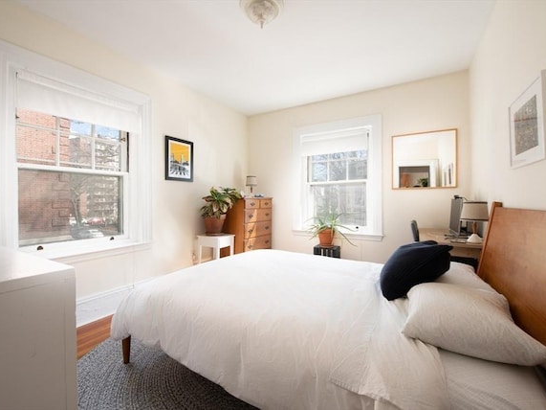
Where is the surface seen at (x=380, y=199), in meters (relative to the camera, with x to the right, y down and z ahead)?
(1.46, -0.07, 3.56)

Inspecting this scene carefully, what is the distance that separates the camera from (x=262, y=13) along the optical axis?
6.66 feet

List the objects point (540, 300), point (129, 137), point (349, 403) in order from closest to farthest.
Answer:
point (349, 403) < point (540, 300) < point (129, 137)

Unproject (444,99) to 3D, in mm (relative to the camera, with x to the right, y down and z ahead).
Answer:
(2069, -1282, 3178)

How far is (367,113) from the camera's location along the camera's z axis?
3.62 metres

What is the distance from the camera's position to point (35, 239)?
2.18 m

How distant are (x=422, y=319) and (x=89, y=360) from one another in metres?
2.16

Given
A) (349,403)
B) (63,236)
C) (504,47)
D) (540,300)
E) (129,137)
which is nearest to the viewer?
(349,403)

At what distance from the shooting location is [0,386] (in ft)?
2.49

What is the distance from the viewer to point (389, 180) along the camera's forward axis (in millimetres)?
3503

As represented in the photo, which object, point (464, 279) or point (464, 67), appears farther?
point (464, 67)

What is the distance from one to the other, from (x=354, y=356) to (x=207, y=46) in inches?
111

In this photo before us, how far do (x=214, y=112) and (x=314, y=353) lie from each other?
3662mm

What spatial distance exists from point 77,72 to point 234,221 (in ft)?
7.89

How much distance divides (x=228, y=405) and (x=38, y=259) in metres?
1.21

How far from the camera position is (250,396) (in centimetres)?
108

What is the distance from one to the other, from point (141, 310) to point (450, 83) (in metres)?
3.95

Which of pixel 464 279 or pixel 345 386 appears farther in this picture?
pixel 464 279

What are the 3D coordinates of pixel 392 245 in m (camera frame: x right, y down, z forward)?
(1.60, 0.54, 3.50)

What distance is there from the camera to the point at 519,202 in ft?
5.34

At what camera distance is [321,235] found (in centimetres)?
373

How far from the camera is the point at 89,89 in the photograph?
2.40 meters
